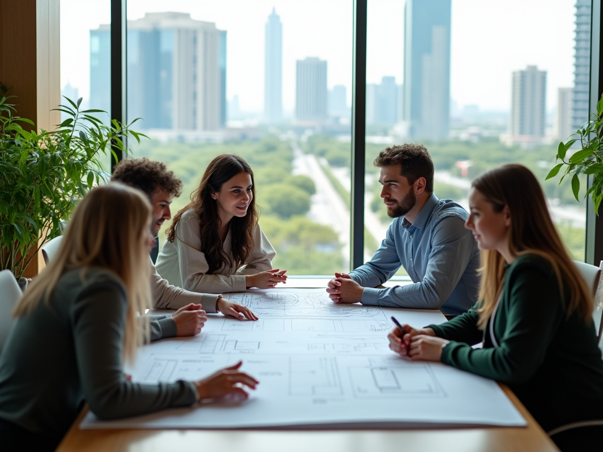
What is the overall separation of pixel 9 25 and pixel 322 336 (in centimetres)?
238

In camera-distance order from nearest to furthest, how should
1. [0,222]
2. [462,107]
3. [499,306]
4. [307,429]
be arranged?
[307,429] → [499,306] → [0,222] → [462,107]

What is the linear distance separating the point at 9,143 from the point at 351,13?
6.66ft

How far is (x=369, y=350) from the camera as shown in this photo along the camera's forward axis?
1662 mm

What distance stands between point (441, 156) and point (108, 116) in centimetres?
209

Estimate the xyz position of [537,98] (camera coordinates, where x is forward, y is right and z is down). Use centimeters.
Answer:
(369, 154, -83)

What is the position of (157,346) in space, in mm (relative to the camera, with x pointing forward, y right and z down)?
(1676, -425, 356)

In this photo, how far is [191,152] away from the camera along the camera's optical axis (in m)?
3.65

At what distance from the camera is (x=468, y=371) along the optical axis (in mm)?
1496

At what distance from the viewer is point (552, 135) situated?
372 centimetres

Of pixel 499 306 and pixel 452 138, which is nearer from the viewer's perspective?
pixel 499 306

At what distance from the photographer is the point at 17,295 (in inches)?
74.3

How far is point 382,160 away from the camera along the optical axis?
8.80 ft

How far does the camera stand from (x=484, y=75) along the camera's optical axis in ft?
11.9

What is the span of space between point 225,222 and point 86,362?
152 centimetres

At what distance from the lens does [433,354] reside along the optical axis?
1568mm

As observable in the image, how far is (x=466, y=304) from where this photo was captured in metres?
2.48

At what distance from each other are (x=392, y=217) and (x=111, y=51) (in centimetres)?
192

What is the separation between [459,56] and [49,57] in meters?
2.42

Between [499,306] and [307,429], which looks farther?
[499,306]

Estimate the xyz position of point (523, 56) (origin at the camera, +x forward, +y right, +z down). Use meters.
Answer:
(3.64, 1.42, -1.09)

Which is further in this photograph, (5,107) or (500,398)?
(5,107)

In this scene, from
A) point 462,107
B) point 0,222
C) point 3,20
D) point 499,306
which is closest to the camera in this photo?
point 499,306
